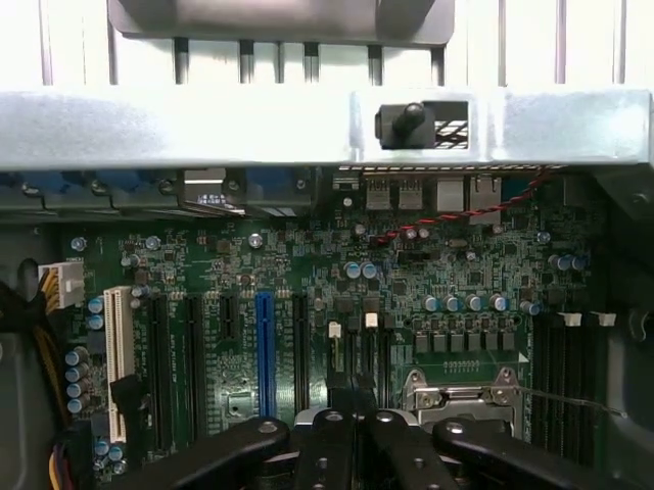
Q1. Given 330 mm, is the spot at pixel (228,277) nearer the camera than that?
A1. yes

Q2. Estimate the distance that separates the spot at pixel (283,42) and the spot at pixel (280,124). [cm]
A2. 19.6 cm

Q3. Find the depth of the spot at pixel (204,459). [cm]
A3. 8.1 cm

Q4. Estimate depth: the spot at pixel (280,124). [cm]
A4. 8.3 cm

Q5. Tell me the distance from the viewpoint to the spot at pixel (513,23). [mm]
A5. 252 mm

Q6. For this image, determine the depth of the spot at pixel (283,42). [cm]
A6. 24.9 cm

